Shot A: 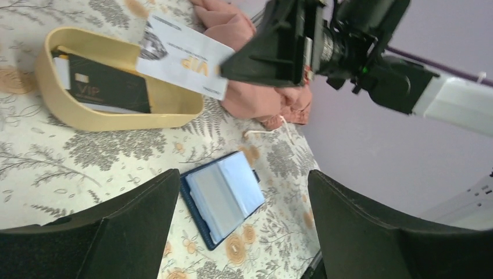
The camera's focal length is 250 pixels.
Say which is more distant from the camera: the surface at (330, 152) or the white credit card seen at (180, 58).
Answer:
surface at (330, 152)
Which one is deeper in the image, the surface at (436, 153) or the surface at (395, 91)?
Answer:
surface at (436, 153)
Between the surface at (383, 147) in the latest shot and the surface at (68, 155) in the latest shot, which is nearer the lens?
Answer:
surface at (68, 155) in the latest shot
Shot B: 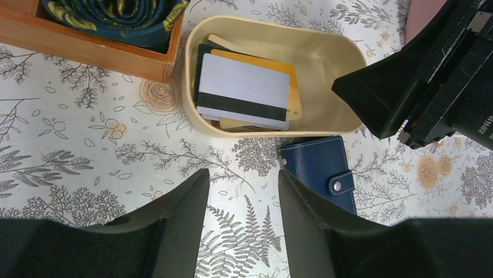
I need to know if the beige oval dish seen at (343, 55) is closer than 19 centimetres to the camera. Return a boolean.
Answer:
false
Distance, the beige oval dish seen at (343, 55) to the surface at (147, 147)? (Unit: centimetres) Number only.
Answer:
22.0
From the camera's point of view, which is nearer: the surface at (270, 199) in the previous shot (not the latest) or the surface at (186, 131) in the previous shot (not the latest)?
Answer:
surface at (186, 131) in the previous shot (not the latest)
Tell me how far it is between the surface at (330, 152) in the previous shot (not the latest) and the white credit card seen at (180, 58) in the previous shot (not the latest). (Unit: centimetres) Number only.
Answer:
67.5
